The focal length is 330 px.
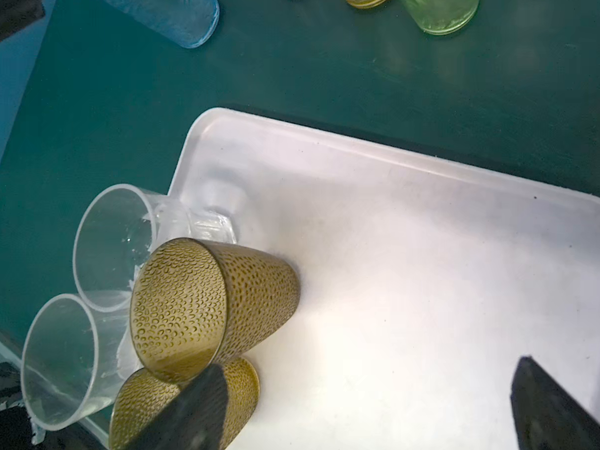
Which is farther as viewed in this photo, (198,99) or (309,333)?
(198,99)

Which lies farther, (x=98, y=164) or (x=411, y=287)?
(x=98, y=164)

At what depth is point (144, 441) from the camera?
0.08m

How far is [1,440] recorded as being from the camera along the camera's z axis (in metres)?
0.39

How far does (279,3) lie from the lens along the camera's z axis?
333 millimetres

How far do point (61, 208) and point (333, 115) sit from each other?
37.8 cm

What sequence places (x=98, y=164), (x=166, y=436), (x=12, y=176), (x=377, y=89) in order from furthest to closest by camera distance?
(x=12, y=176) > (x=98, y=164) > (x=377, y=89) > (x=166, y=436)

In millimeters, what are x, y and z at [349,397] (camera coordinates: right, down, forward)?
(40, 119, 259)

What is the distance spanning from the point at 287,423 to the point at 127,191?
206 mm

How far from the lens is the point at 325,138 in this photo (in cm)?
28.3

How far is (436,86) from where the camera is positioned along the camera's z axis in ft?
0.80

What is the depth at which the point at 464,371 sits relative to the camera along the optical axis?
0.22m

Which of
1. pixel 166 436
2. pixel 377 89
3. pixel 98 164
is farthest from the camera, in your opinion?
pixel 98 164

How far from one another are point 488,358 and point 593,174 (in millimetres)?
132

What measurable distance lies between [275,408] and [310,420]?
3.2cm

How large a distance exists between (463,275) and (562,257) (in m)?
0.06

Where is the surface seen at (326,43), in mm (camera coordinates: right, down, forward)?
(26, -159, 299)

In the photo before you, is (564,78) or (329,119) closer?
(564,78)

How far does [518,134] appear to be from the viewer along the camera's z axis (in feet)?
0.69

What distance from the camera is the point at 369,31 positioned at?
0.908 feet

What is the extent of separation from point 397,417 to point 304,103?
0.25 m

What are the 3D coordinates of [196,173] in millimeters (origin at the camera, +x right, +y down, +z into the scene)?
(-101, -52, 361)

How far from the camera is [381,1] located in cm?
27.1
